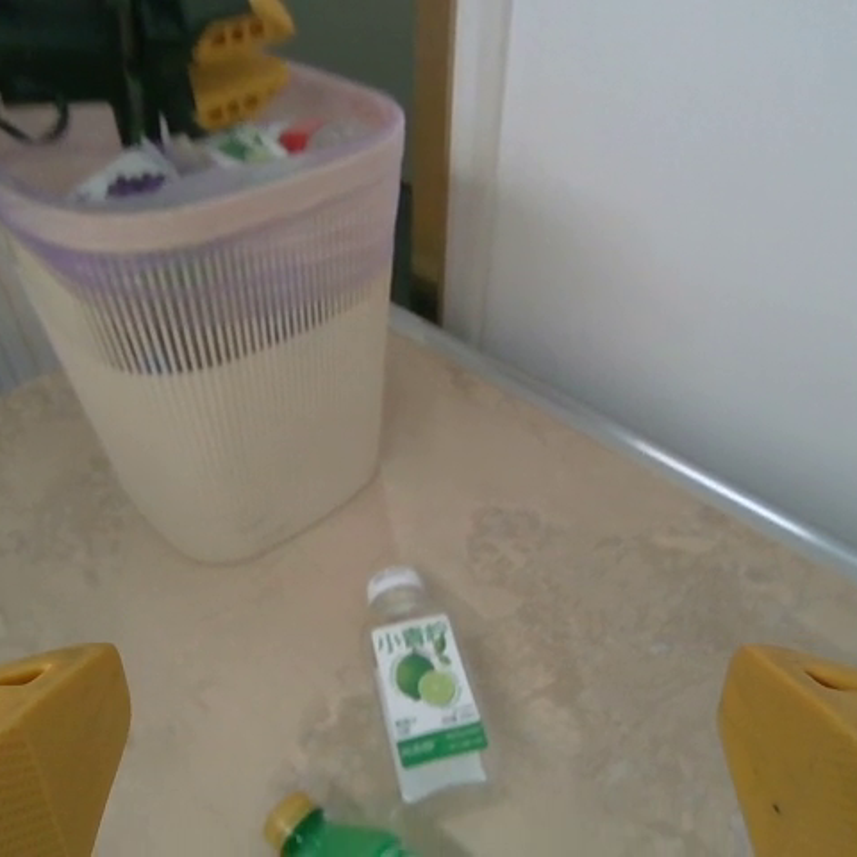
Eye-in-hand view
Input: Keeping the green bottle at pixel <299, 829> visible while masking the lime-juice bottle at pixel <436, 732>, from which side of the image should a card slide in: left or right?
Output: Right.
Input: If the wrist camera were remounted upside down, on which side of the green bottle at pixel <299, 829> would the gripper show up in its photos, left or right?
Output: Left.
